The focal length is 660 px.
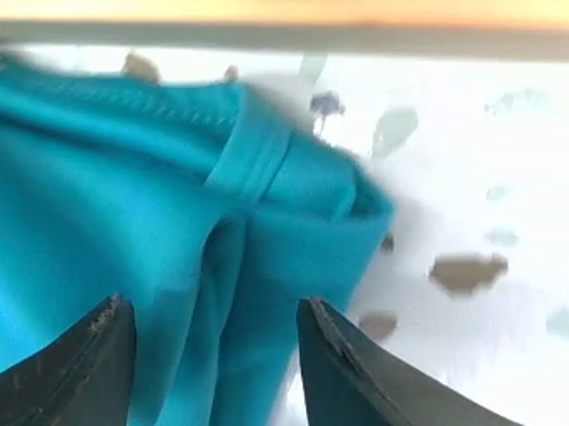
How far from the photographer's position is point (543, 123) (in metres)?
0.170

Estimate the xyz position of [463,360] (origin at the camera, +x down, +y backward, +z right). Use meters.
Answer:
(0.040, -0.180, 0.048)

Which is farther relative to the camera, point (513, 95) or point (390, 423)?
point (513, 95)

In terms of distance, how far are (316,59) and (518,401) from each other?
0.347 ft

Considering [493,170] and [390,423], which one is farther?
[493,170]

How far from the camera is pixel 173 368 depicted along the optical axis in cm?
15.4

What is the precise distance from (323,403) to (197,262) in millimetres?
50

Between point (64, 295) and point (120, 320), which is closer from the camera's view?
point (120, 320)

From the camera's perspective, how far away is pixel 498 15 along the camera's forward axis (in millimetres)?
119

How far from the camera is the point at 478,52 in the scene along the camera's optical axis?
0.515ft

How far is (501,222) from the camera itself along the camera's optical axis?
174 millimetres

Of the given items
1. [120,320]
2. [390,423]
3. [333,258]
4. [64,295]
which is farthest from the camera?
[333,258]

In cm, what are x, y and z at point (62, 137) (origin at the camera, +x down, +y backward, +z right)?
(-2.1, -17.6, -6.1)

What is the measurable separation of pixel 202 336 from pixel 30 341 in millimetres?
41

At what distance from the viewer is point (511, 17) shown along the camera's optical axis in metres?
0.119

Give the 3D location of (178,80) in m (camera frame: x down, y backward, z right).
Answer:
(-0.038, -0.185, -0.030)

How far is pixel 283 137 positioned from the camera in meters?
0.167

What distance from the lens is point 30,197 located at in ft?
0.525

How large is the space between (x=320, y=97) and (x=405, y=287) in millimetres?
56

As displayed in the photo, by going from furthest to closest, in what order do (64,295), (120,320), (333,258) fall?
(333,258), (64,295), (120,320)

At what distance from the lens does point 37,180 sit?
6.56 inches

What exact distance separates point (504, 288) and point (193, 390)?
3.34 inches

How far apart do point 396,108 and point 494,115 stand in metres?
0.024
